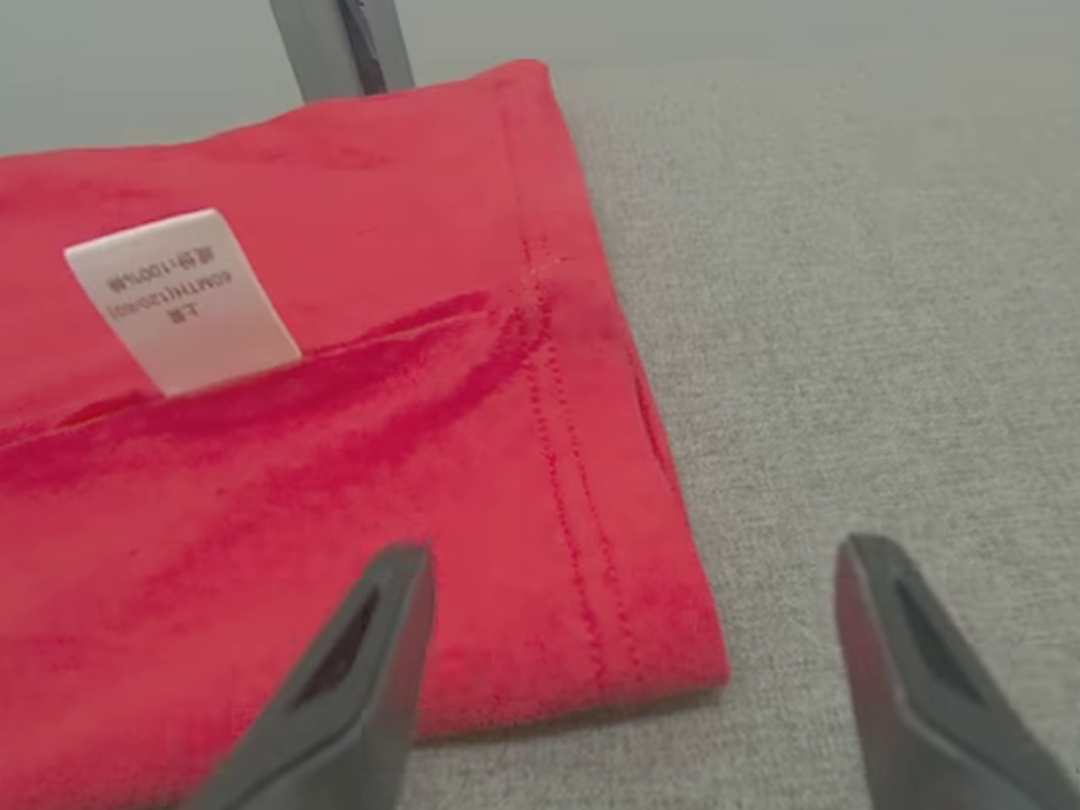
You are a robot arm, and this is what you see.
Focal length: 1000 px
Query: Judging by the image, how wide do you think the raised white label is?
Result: That'd be about 26 mm.
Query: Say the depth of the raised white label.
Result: Approximately 164 mm.
